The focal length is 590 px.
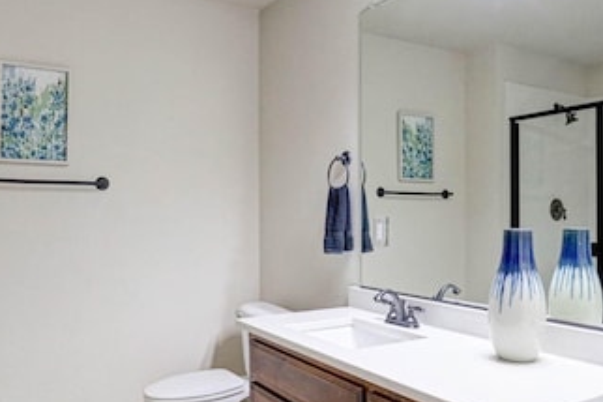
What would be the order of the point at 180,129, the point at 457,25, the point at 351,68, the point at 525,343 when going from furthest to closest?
the point at 180,129, the point at 351,68, the point at 457,25, the point at 525,343

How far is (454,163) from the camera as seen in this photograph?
2.06m

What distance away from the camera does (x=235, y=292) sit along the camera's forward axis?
3.28m

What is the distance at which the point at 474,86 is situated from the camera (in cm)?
197

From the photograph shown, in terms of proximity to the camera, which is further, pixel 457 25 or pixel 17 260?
pixel 17 260

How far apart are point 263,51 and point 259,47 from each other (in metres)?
0.05

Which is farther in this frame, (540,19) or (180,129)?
(180,129)

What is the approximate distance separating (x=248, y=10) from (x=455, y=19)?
5.28ft

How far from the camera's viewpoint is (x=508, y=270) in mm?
1592

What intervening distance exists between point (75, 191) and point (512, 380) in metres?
2.21

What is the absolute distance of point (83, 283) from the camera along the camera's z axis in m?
2.87

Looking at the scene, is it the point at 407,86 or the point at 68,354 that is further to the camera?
the point at 68,354

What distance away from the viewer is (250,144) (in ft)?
10.9

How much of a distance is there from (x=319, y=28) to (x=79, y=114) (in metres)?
1.23

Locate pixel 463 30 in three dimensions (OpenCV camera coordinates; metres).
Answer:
(0.56, -0.59, 2.02)

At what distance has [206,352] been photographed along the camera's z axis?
3.20m

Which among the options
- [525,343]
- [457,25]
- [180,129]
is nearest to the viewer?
[525,343]

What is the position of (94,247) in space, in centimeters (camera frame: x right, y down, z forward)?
(-101, 23, 289)

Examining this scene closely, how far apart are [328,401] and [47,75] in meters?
2.05

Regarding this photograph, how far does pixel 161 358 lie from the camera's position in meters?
3.07

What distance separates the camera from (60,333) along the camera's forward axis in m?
2.82

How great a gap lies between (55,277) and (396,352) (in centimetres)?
183

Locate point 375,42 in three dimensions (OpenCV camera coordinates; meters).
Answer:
(0.30, -0.66, 2.42)
